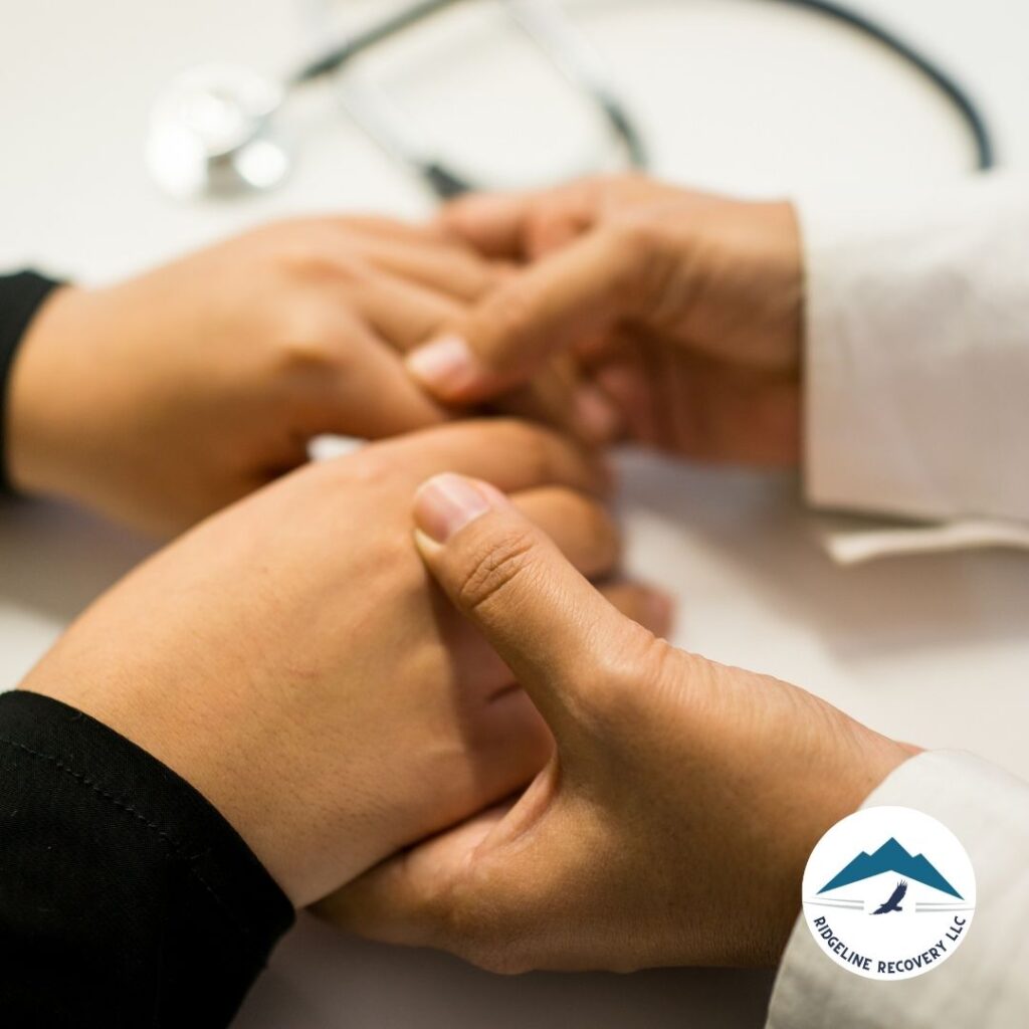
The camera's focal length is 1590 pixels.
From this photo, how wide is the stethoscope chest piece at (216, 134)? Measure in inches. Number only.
1.7

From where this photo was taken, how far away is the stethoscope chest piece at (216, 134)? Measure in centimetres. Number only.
47.9

